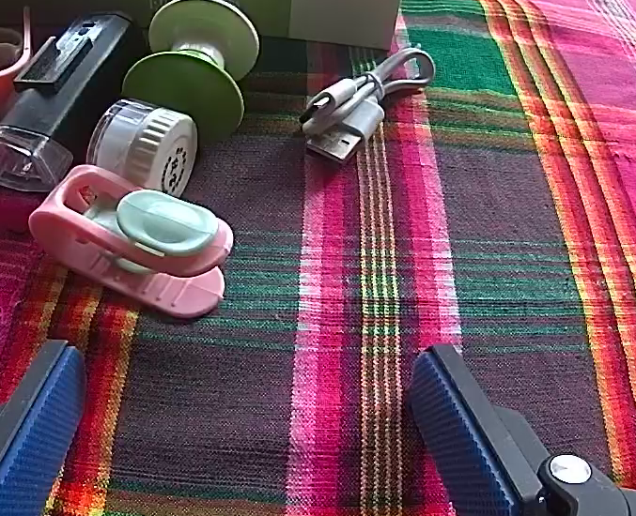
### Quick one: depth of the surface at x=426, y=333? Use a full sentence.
The camera sees the surface at x=426, y=333 at a depth of 5.3 inches.

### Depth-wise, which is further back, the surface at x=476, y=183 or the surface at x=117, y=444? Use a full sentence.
Of the surface at x=476, y=183 and the surface at x=117, y=444, the one farther from the camera is the surface at x=476, y=183.

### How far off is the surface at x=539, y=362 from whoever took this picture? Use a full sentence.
Seen from the camera, the surface at x=539, y=362 lies at a depth of 5.3 inches.

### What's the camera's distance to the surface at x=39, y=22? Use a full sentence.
In camera coordinates, the surface at x=39, y=22 has a depth of 7.2 inches.

